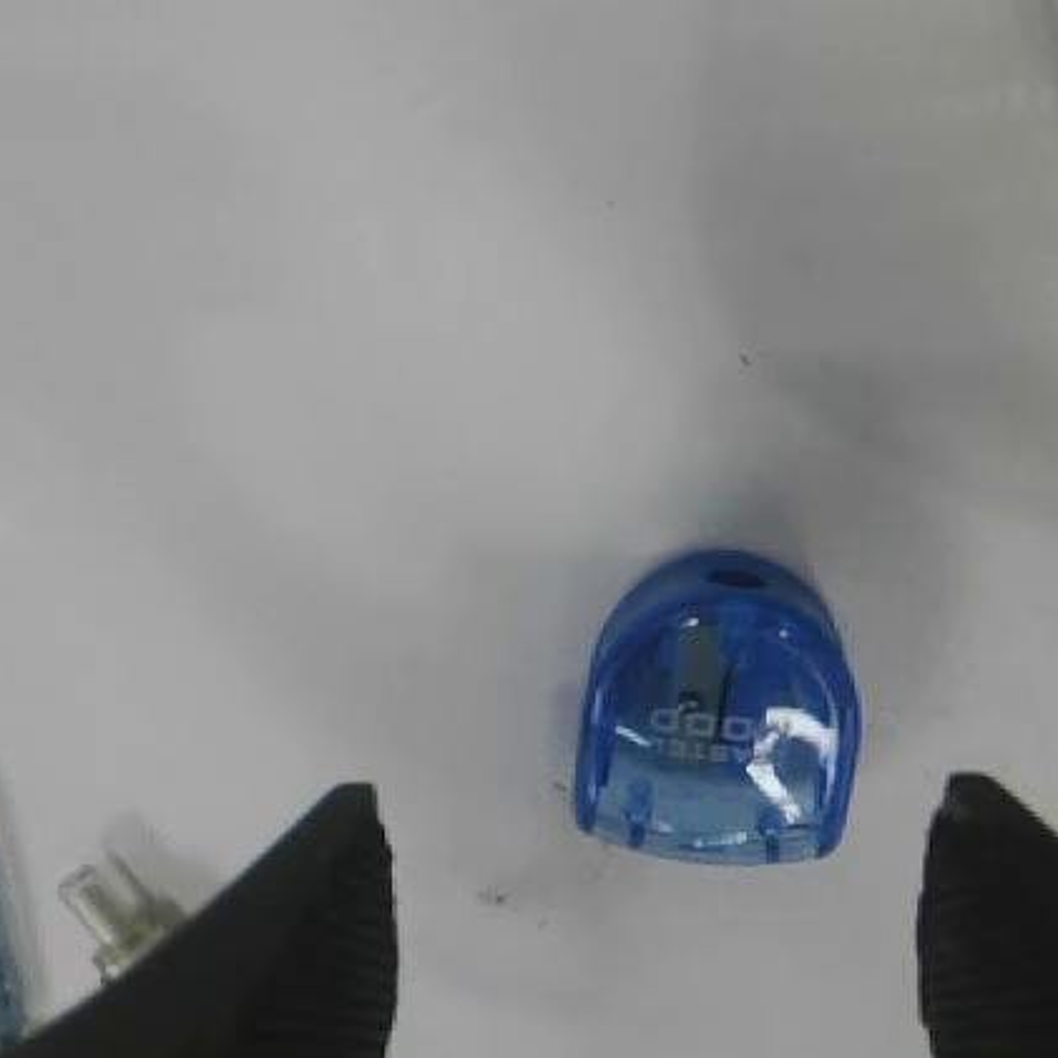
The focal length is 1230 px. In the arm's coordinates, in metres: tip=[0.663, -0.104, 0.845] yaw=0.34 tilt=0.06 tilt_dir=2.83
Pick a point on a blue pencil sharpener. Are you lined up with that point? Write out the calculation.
Blue pencil sharpener: pixel (722, 702)
Spot straight below the gripper: (659, 647)
Error right in the image ~ 0.008 m
Error up in the image ~ -0.007 m
Image right, in the arm's axes = (cos(yaw), sin(yaw)) = (cos(0.34), sin(0.34)) = (0.943, 0.333)
Image up, in the arm's axes = (-sin(yaw), cos(yaw)) = (-0.333, 0.943)
Move = error right * image right + error up * image up = 0.008 * (0.943, 0.333) + (-0.007) * (-0.333, 0.943) = (0.010, -0.004) m
Target = tip + move = (0.663, -0.104) + (0.010, -0.004) = (0.673, -0.108) m
Distance to move = sqrt(0.010**2 + (-0.004)**2) = 0.011 m
Lined up (within 0.02 m)? 0.011 < 0.02, so yes
